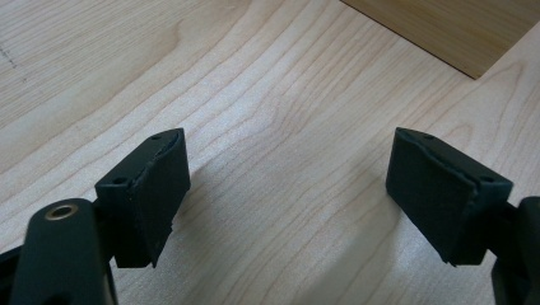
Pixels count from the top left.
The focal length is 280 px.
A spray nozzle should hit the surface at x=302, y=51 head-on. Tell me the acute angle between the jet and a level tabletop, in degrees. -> 90
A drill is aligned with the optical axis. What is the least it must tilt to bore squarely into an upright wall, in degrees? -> 65
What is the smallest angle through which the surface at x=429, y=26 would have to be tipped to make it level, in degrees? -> 90
